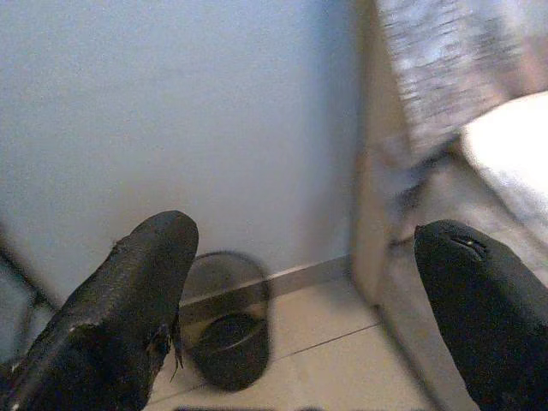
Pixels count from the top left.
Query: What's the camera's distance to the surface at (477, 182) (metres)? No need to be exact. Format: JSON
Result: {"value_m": 0.52}
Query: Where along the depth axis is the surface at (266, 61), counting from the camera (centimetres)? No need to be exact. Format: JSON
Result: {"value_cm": 63}
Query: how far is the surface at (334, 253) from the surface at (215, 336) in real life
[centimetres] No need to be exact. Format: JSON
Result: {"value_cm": 38}
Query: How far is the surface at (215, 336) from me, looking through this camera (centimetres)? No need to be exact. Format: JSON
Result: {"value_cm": 90}
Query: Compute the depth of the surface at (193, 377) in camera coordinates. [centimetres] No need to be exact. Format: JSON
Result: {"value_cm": 86}
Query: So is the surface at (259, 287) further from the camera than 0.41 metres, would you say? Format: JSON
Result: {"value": true}
